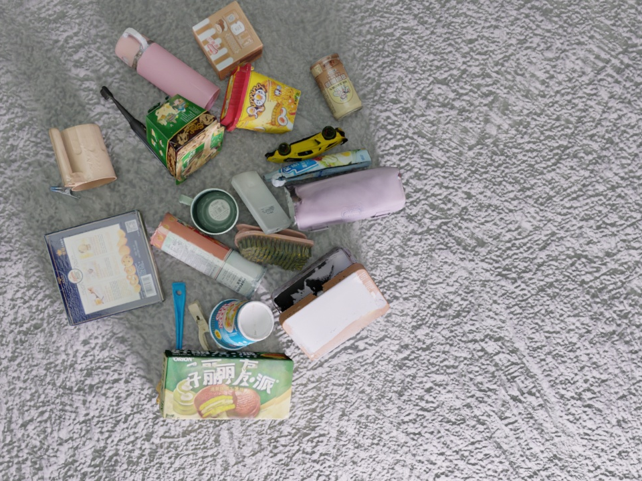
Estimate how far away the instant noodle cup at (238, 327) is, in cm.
111.6
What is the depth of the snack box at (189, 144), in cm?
111.2
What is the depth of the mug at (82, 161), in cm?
110.6
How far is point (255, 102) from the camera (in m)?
1.064
